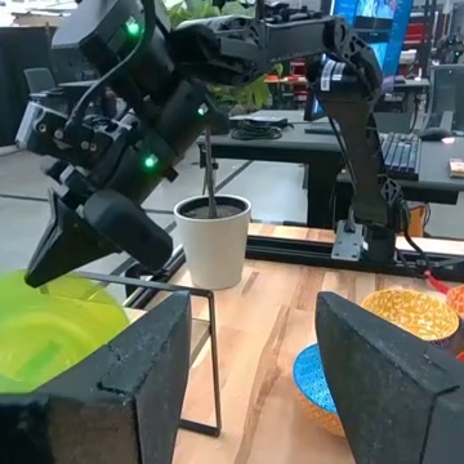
Q1. Say whether the green bowl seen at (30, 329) is less than 0.1 m from the pincer tips.
A1. no

